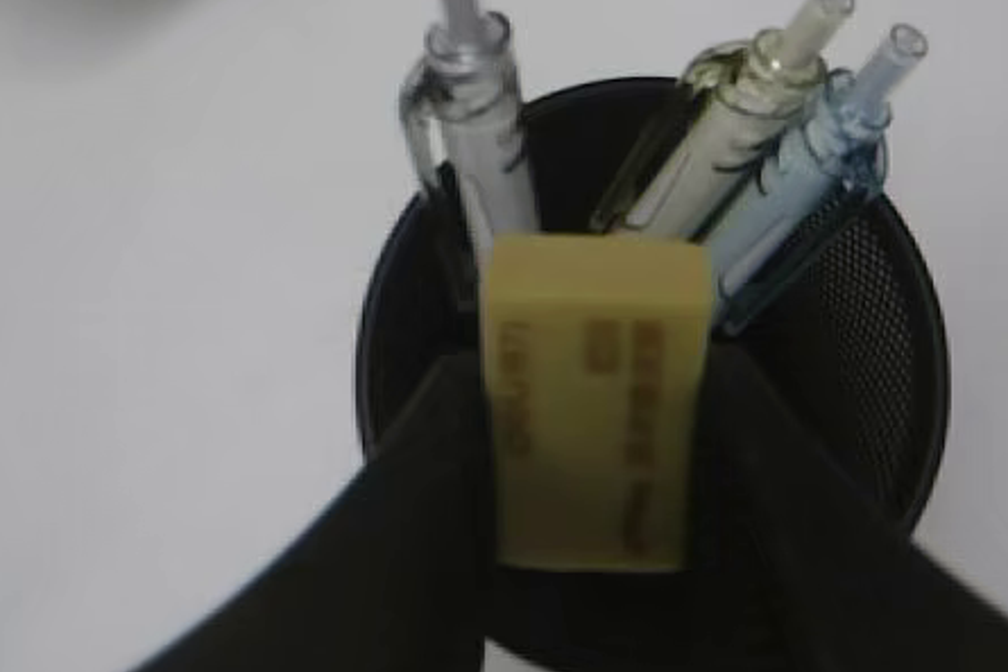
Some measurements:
1. Which side of centre would the pen holder at (846, 347) appear on in a copy of this photo wrongly mirrored left-to-right twice, right or left?
a. right
b. left
a
2. With the gripper at the image centre, which of its sides is less likely to bump the pen holder at (846, 347), left or right?
a. right
b. left
b
